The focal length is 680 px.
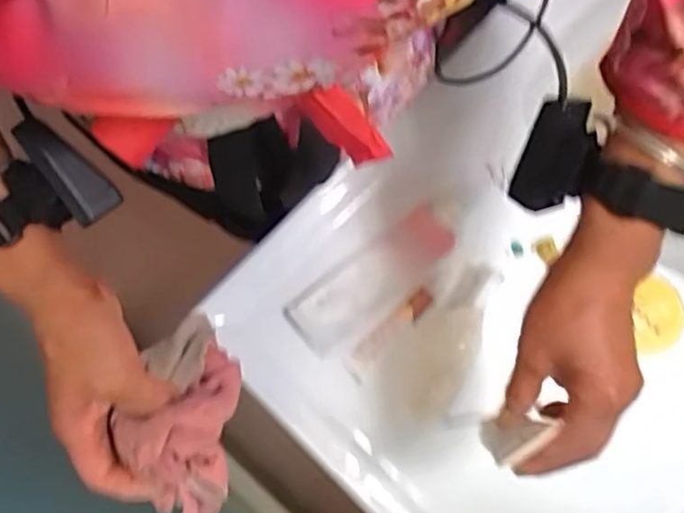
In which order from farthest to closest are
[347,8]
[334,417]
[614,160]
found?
1. [334,417]
2. [614,160]
3. [347,8]

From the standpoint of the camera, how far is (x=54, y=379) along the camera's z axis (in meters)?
0.390

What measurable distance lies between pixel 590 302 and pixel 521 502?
306mm

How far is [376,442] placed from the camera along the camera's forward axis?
23.14 inches

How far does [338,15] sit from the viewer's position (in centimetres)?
27.4

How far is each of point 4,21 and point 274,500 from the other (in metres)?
1.074

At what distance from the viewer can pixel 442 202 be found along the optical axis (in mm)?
626

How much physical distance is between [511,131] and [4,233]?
1.478ft

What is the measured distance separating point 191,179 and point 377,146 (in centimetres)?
18.2

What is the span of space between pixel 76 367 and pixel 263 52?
0.719 feet

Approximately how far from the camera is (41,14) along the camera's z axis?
25.8 cm

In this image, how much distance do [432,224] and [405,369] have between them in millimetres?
134

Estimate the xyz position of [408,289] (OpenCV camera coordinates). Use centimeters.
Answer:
(5.9, 2.9, 60.9)

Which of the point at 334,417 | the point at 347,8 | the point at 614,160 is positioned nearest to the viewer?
the point at 347,8

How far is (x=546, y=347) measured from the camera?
15.60 inches

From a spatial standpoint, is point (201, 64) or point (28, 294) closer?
point (201, 64)

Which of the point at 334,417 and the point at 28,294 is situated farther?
the point at 334,417

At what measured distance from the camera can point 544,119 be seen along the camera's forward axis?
40.3cm

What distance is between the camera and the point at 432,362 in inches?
23.82

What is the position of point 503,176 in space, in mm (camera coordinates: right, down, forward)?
(151, -75, 642)

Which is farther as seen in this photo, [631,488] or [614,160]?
[631,488]

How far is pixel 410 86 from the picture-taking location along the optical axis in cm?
49.4

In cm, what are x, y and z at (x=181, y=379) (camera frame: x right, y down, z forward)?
(-10.5, 8.0, 44.2)
